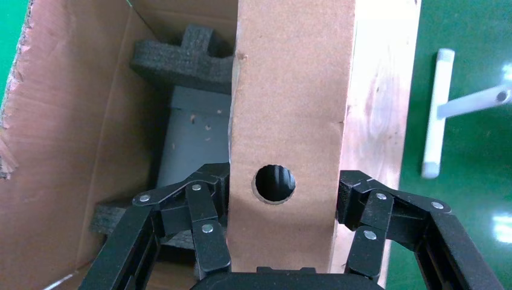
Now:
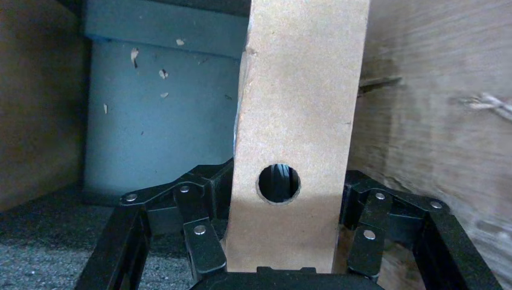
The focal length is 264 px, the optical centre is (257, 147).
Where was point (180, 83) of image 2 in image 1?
[217, 133]
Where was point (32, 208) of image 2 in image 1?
[130, 199]
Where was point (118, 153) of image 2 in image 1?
[178, 172]
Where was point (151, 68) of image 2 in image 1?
[201, 124]
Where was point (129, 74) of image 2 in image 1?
[189, 127]
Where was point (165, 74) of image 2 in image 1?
[209, 128]
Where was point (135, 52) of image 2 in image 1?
[193, 115]
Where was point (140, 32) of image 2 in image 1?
[199, 105]
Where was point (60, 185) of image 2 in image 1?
[140, 191]
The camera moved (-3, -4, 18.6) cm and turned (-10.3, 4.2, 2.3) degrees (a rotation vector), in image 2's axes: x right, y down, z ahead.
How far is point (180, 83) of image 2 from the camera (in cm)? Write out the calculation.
Same point in image 1: (217, 133)
Lens distortion: small
Corrected for the turn = (217, 133) rotated by (10.3, -4.2, -2.3) degrees = (194, 86)
Shift in x = 194 − 180 = 14 px
Pixels from centre = 194 − 257 = -63 px
Depth = (focal length × move right − pixels from centre × move ahead) ÷ shift = (264 × (-3) − (-63) × 18.6) ÷ 14 = (-792 − (-1171.8)) ÷ 14 = 379.8 ÷ 14 = 27.1 cm
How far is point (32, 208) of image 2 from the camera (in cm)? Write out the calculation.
Same point in image 1: (130, 199)
Lens distortion: small
Corrected for the turn = (130, 199) rotated by (10.3, -4.2, -2.3) degrees = (110, 157)
Shift in x = 110 − 32 = 78 px
Pixels from centre = 110 − 257 = -147 px
Depth = (focal length × move right − pixels from centre × move ahead) ÷ shift = (264 × (-3) − (-147) × 18.6) ÷ 78 = (-792 − (-2734.2)) ÷ 78 = 1942.2 ÷ 78 = 24.9 cm
